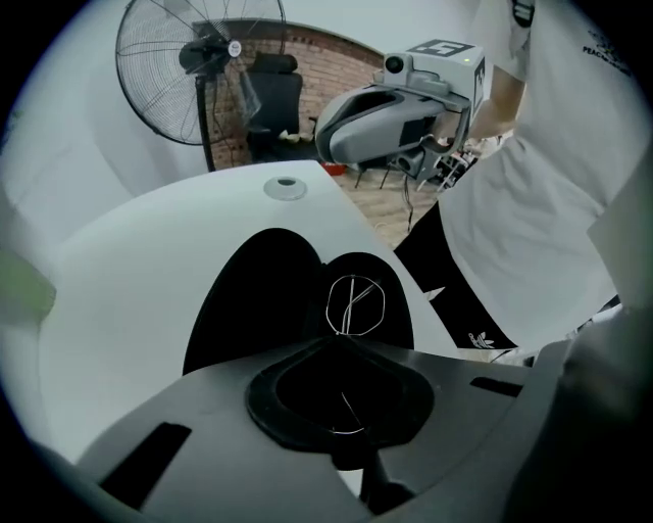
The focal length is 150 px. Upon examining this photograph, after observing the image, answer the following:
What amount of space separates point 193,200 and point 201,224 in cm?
5.5

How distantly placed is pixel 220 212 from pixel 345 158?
0.526ft

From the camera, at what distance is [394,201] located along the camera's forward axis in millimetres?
1503

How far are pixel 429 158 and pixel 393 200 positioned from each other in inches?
63.11

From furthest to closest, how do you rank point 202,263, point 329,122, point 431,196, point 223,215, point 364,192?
point 431,196 → point 364,192 → point 223,215 → point 202,263 → point 329,122

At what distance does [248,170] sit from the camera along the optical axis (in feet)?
0.71

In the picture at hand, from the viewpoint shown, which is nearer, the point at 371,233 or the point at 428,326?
the point at 428,326

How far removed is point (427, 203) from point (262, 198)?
210.6 centimetres

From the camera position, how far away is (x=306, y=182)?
224 mm

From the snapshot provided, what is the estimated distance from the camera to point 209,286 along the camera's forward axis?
11.8 cm

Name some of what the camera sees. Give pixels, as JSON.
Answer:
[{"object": "chair", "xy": [273, 97]}, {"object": "standing fan", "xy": [199, 66]}]

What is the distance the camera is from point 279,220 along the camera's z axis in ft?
0.57

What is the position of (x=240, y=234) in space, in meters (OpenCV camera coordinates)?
(-0.096, -0.030, 0.153)

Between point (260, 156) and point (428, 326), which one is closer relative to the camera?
point (428, 326)

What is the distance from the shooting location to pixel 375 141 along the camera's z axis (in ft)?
0.26

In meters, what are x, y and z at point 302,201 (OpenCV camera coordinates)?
(-0.035, -0.081, 0.198)

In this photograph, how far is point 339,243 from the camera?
17.5 centimetres

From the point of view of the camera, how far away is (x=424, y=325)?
144 mm
